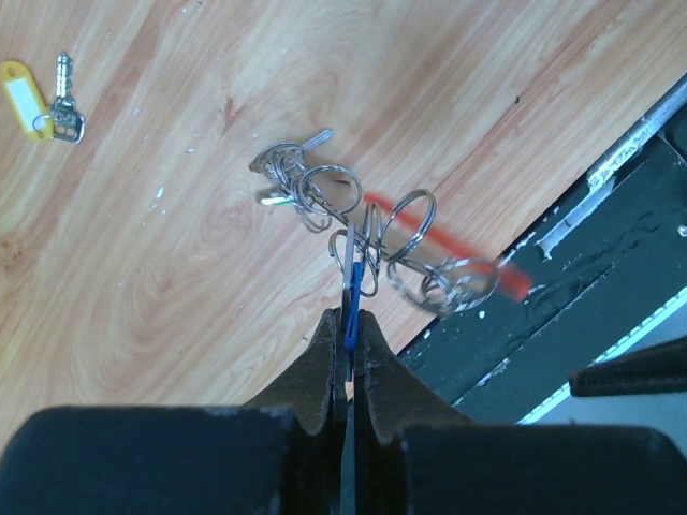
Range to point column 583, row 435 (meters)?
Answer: 0.032
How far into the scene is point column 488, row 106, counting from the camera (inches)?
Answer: 11.5
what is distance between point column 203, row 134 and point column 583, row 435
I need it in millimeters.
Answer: 306
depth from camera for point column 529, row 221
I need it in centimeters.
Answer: 31.9
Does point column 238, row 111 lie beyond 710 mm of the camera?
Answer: No
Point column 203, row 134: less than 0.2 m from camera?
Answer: No
